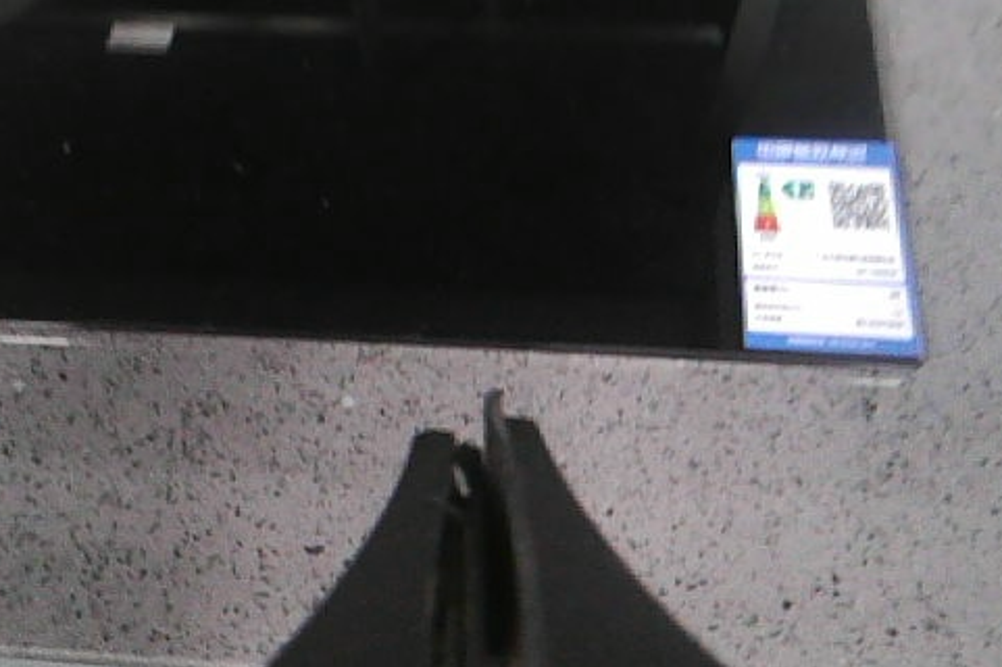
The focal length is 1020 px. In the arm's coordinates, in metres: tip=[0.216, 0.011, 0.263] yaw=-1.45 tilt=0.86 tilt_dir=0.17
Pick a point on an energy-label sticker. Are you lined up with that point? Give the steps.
Energy-label sticker: at (823, 244)
Where the gripper would land if lowered straight down: (524, 660)
Offset right in the picture ≈ 0.090 m
Offset up in the picture ≈ 0.107 m
Picture right, in the arm's axes = (cos(yaw), sin(yaw)) = (cos(-1.45), sin(-1.45)) = (0.121, -0.993)
Picture up, in the arm's axes = (-sin(yaw), cos(yaw)) = (0.993, 0.121)
Move = offset right · picture right + offset up · picture up = 0.090 · (0.121, -0.993) + 0.107 · (0.993, 0.121) = (0.117, -0.076) m
Goal = tip + move = (0.216, 0.011) + (0.117, -0.076) = (0.333, -0.065) m
Distance to move = √(0.117² + (-0.076)²) = 0.140 m
Lined up (within 0.02 m)? 0.140 ≥ 0.02, so no
